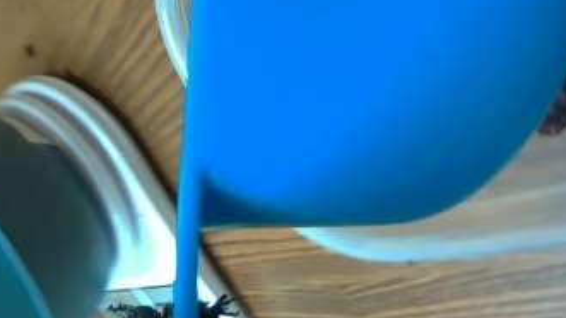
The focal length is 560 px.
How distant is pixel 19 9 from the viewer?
1.089ft

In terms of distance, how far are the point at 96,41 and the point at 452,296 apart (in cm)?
22.3

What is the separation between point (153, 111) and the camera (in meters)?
0.305

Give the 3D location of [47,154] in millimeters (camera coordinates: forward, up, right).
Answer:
(290, 2, -130)

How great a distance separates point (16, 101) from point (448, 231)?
262 mm

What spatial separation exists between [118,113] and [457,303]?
8.13 inches

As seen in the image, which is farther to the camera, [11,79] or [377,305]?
[11,79]

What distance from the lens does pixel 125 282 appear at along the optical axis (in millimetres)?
381

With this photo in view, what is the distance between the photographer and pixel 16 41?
1.153 ft

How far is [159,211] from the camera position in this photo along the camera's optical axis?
1.047ft

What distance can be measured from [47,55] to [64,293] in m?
0.157

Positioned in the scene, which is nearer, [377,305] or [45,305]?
[45,305]

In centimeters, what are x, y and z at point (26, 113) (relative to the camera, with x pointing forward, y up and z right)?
(30.7, 2.6, -15.1)

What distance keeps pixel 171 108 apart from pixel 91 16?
70 millimetres

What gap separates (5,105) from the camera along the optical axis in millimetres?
318

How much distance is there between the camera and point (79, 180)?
298mm

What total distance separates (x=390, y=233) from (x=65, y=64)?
250 millimetres

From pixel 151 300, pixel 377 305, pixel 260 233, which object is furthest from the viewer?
pixel 151 300

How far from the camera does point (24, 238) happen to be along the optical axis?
0.840 ft

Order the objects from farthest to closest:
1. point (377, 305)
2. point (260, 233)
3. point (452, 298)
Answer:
1. point (260, 233)
2. point (377, 305)
3. point (452, 298)

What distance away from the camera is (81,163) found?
11.84 inches

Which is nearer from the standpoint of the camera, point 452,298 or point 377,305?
point 452,298

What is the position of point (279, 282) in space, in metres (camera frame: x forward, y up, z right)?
(0.320, -0.070, -0.003)
